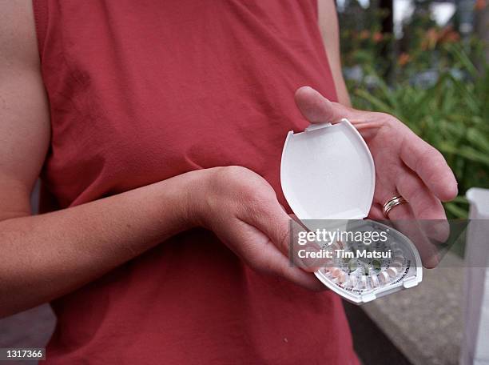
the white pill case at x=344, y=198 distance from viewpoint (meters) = 0.541
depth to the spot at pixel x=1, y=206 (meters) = 0.490
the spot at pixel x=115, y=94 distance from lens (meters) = 0.497
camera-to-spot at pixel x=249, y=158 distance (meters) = 0.523
